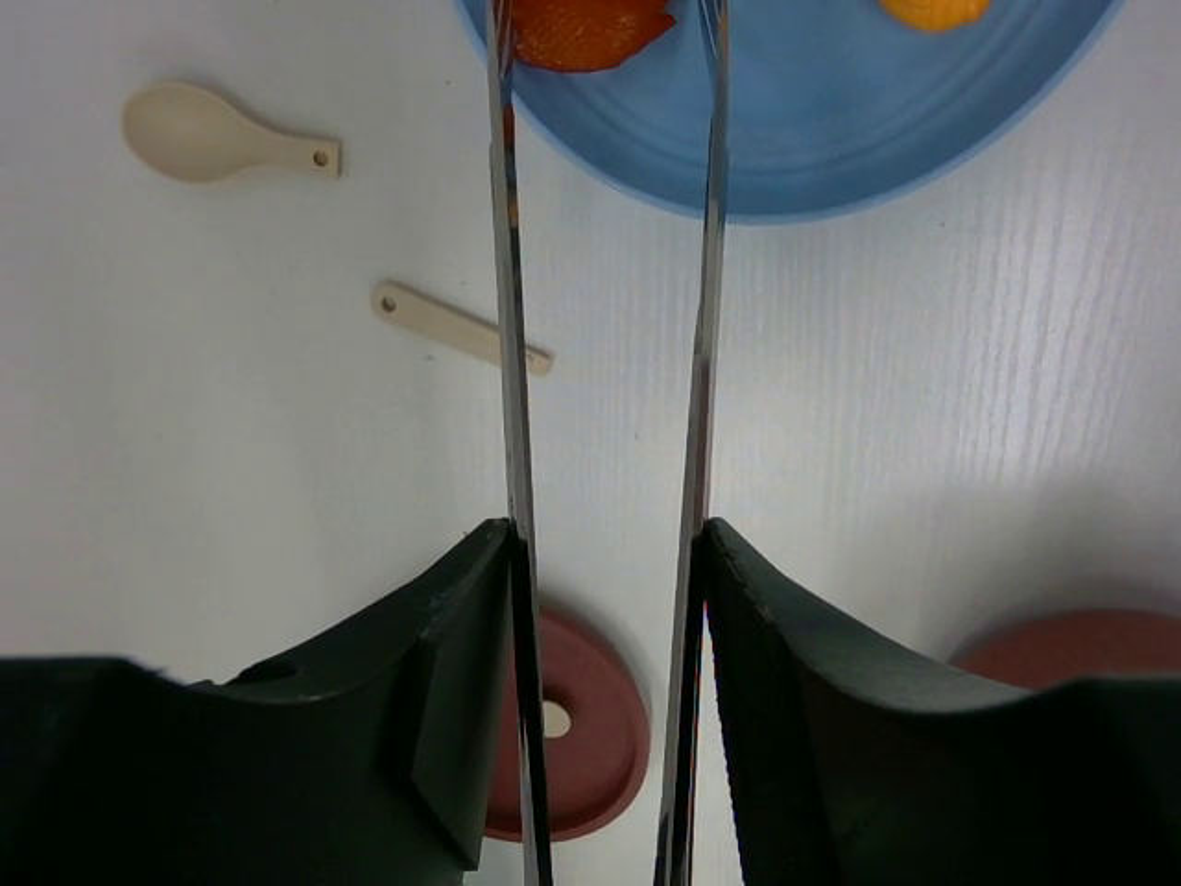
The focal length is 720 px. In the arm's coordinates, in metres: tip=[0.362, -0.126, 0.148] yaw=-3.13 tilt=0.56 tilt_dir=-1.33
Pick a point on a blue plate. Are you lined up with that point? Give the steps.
Blue plate: at (855, 106)
Going straight down, the gripper lands at: (658, 381)
Error right in the image: about 0.062 m
Error up in the image: about 0.092 m
Image right, in the arm's axes = (cos(yaw), sin(yaw)) = (cos(-3.13), sin(-3.13)) = (-1.000, -0.012)
Image up, in the arm's axes = (-sin(yaw), cos(yaw)) = (0.012, -1.000)
Move = error right * image right + error up * image up = 0.062 * (-1.000, -0.012) + 0.092 * (0.012, -1.000) = (-0.061, -0.093) m
Target = tip + move = (0.362, -0.126) + (-0.061, -0.093) = (0.301, -0.219) m
Distance to move = sqrt((-0.061)^2 + (-0.093)^2) = 0.111 m
Lined up (within 0.02 m)? 0.111 >= 0.02, so no
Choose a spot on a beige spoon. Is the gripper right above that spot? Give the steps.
Beige spoon: at (181, 128)
Going straight down, the gripper lands at: (658, 381)
Error right in the image: about -0.169 m
Error up in the image: about 0.092 m
Image right, in the arm's axes = (cos(yaw), sin(yaw)) = (cos(-3.13), sin(-3.13)) = (-1.000, -0.012)
Image up, in the arm's axes = (-sin(yaw), cos(yaw)) = (0.012, -1.000)
Move = error right * image right + error up * image up = -0.169 * (-1.000, -0.012) + 0.092 * (0.012, -1.000) = (0.170, -0.090) m
Target = tip + move = (0.362, -0.126) + (0.170, -0.090) = (0.532, -0.216) m
Distance to move = sqrt(0.170^2 + (-0.090)^2) = 0.192 m
Lined up (within 0.02 m)? 0.192 >= 0.02, so no
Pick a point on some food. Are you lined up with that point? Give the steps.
Food: at (563, 35)
Going straight down, the gripper lands at: (658, 381)
Error right in the image: about -0.027 m
Error up in the image: about 0.112 m
Image right, in the arm's axes = (cos(yaw), sin(yaw)) = (cos(-3.13), sin(-3.13)) = (-1.000, -0.012)
Image up, in the arm's axes = (-sin(yaw), cos(yaw)) = (0.012, -1.000)
Move = error right * image right + error up * image up = -0.027 * (-1.000, -0.012) + 0.112 * (0.012, -1.000) = (0.028, -0.112) m
Target = tip + move = (0.362, -0.126) + (0.028, -0.112) = (0.390, -0.238) m
Distance to move = sqrt(0.028^2 + (-0.112)^2) = 0.115 m
Lined up (within 0.02 m)? 0.115 >= 0.02, so no
